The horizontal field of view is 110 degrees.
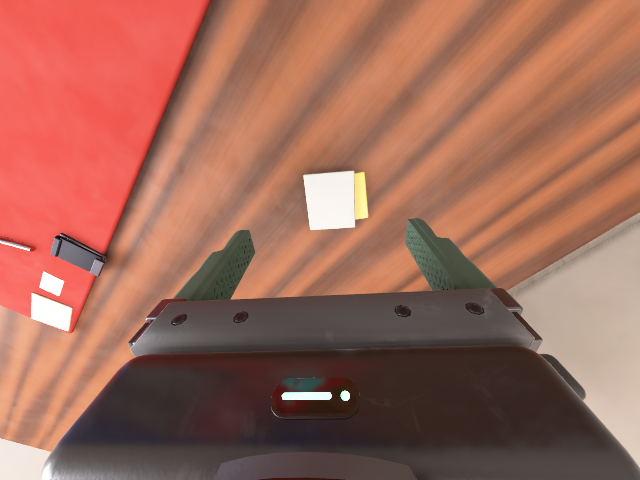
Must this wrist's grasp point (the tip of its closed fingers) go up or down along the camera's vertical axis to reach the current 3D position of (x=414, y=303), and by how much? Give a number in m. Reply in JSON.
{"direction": "down", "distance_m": 0.022}

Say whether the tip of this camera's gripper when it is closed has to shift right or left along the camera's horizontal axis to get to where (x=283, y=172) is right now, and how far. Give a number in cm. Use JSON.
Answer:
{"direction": "left", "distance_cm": 4.1}

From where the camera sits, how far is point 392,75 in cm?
18.1

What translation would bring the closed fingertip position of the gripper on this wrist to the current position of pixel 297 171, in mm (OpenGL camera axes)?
(-27, 64, -57)

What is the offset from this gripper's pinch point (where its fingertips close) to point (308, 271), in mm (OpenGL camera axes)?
(-20, -42, -116)

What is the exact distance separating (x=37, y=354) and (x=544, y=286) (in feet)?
5.833

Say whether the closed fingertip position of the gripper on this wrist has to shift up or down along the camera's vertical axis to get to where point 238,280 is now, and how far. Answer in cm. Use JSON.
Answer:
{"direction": "down", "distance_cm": 2.8}

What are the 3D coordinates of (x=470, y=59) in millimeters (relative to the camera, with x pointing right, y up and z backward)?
(116, 139, -174)

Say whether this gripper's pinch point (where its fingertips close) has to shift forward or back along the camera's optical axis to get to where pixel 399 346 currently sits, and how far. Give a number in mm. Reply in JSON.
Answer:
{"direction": "back", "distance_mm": 104}

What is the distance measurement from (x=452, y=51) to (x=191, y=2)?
0.194m

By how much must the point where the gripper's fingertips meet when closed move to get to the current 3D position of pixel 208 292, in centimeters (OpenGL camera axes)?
(-5.8, -2.7, 5.6)

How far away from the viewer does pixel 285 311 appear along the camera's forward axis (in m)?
0.072

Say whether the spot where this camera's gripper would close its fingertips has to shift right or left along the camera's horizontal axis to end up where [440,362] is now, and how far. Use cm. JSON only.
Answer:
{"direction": "right", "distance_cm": 2.3}

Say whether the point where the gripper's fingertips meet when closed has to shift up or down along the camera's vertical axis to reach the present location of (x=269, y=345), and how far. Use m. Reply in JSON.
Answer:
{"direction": "down", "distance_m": 0.031}

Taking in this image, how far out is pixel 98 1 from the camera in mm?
160

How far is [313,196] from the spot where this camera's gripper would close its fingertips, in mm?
76

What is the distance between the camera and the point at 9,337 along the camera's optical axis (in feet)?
1.201

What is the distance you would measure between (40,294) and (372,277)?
0.445 meters

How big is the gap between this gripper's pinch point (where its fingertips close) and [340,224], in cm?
8.0

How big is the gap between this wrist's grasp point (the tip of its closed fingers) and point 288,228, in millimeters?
97
